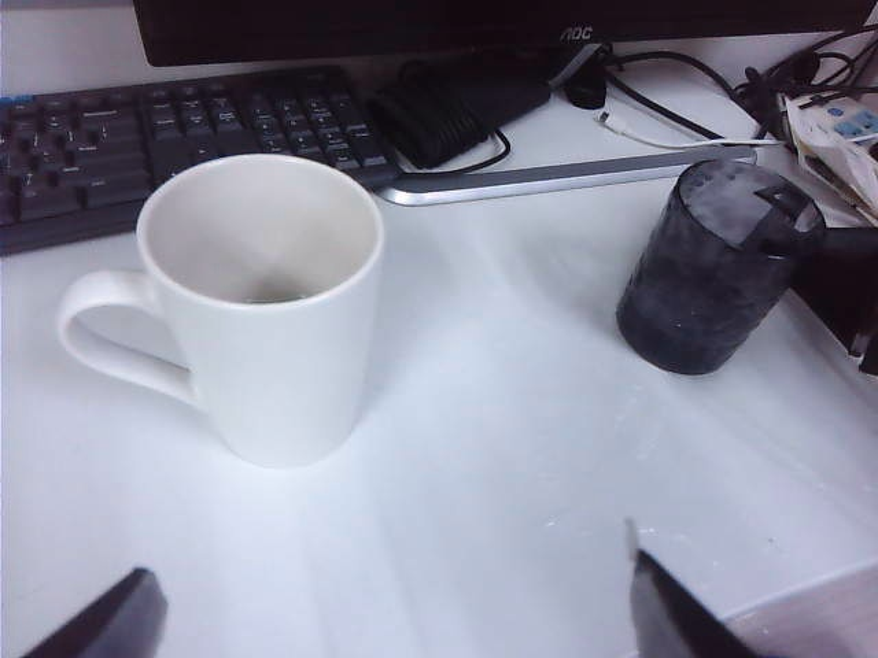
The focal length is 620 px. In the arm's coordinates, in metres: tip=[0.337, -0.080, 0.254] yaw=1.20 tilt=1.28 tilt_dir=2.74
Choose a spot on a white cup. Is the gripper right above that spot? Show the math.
White cup: at (268, 314)
Going straight down, the gripper lands: below the image
Gap right in the image ≈ -0.045 m
Gap up in the image ≈ 0.104 m
Image right, in the arm's axes = (cos(yaw), sin(yaw)) = (cos(1.20), sin(1.20)) = (0.362, 0.932)
Image up, in the arm's axes = (-sin(yaw), cos(yaw)) = (-0.932, 0.362)
Move = gap right × image right + gap up × image up = -0.045 × (0.362, 0.932) + 0.104 × (-0.932, 0.362) = (-0.113, -0.004) m
New position = tip + move = (0.337, -0.080) + (-0.113, -0.004) = (0.224, -0.084) m
Distance to move = √((-0.113)² + (-0.004)²) = 0.113 m
Lined up (within 0.02 m)? 0.113 ≥ 0.02, so no
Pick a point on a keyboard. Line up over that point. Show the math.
Keyboard: at (163, 139)
Going straight down, the gripper lands: below the image
Gap right in the image ≈ -0.163 m
Gap up in the image ≈ 0.322 m
Image right, in the arm's axes = (cos(yaw), sin(yaw)) = (cos(1.20), sin(1.20)) = (0.362, 0.932)
Image up, in the arm's axes = (-sin(yaw), cos(yaw)) = (-0.932, 0.362)
Move = gap right × image right + gap up × image up = -0.163 × (0.362, 0.932) + 0.322 × (-0.932, 0.362) = (-0.359, -0.035) m
New position = tip + move = (0.337, -0.080) + (-0.359, -0.035) = (-0.022, -0.115) m
Distance to move = √((-0.359)² + (-0.035)²) = 0.361 m
Already lined up (within 0.02 m)? 0.361 ≥ 0.02, so no
